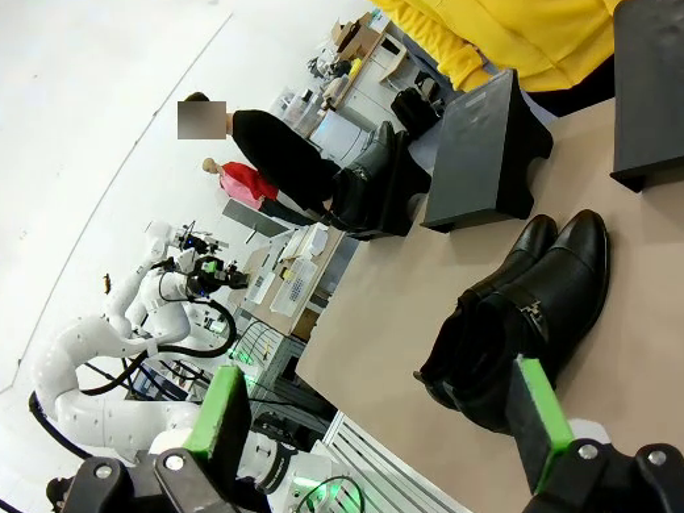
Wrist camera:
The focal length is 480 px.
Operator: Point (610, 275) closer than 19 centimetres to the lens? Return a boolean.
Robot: false
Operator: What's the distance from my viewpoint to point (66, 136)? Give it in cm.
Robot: 417.5 centimetres
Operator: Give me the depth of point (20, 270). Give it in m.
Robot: 4.035 metres
